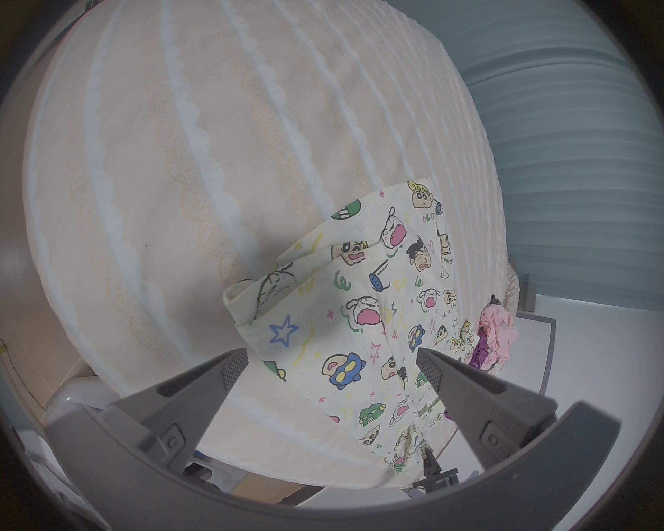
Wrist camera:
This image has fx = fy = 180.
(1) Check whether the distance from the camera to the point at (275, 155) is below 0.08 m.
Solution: No
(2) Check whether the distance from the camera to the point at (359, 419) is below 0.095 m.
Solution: No
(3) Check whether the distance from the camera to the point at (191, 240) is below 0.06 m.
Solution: No
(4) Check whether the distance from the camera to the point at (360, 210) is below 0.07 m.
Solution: No
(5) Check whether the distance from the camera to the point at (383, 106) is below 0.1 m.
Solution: No
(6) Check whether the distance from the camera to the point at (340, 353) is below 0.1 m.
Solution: No
